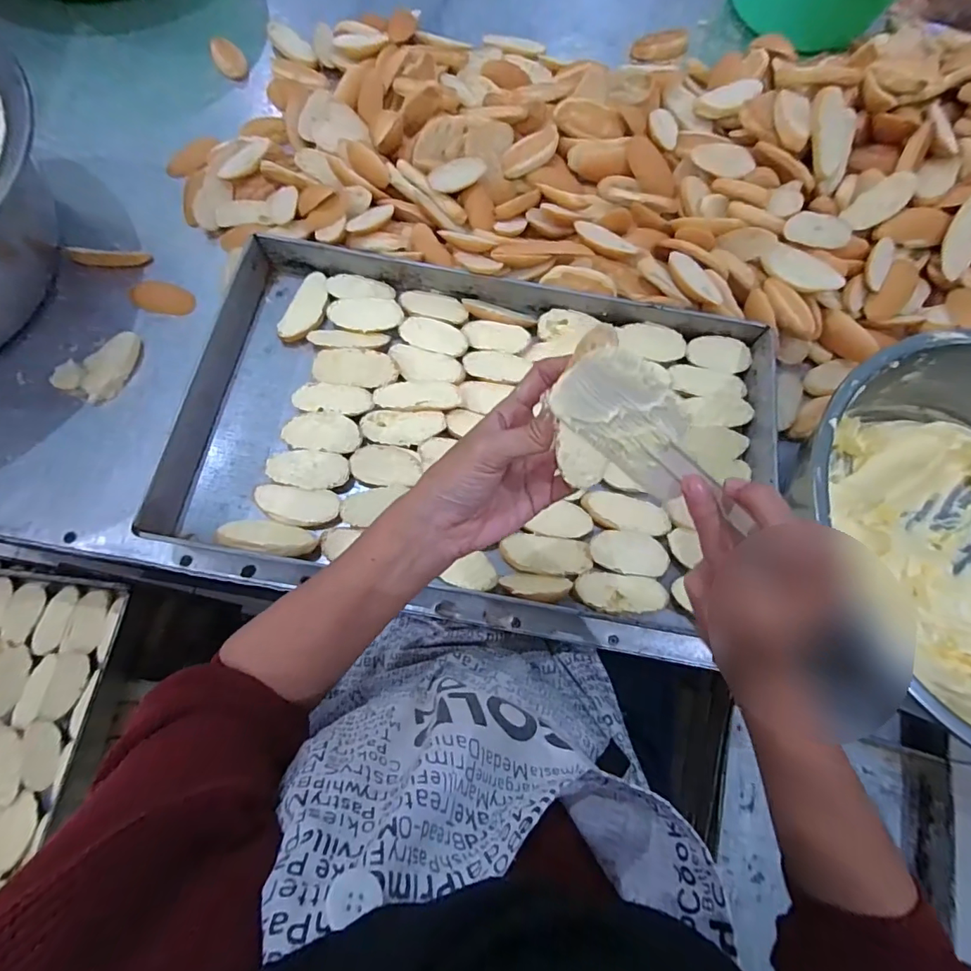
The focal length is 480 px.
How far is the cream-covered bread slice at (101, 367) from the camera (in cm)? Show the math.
Edge pixels: (55, 388), (142, 341)
Actual size ~ 11.4 cm
Size in pixels = sqrt((142 - 55)**2 + (388 - 341)**2) = 99 px
Depth = focal length * actual size / size in pixels = 480 * 11.4 / 99 = 55.3 cm
